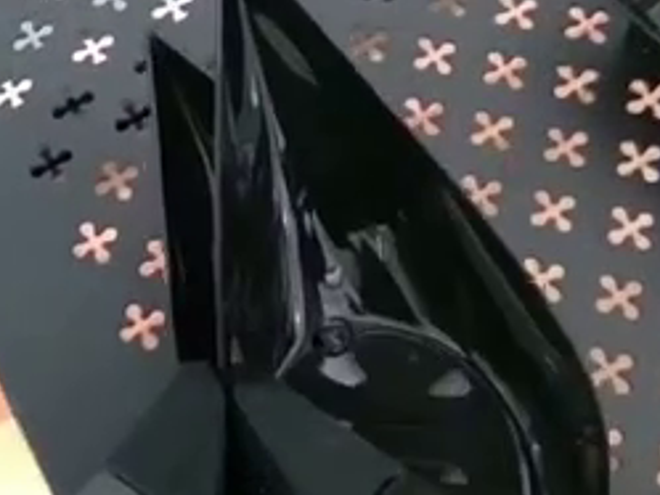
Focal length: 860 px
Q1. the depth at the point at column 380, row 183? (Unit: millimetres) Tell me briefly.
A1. Close to 123 millimetres.

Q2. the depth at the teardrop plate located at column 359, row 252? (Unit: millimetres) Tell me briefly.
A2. Close to 123 millimetres.

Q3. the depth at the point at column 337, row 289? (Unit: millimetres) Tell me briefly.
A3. Close to 122 millimetres.

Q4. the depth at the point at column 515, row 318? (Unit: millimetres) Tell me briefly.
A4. Close to 125 millimetres.

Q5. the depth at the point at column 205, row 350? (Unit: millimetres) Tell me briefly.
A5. Close to 125 millimetres.

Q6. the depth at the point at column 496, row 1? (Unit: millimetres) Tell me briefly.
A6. Close to 153 millimetres.

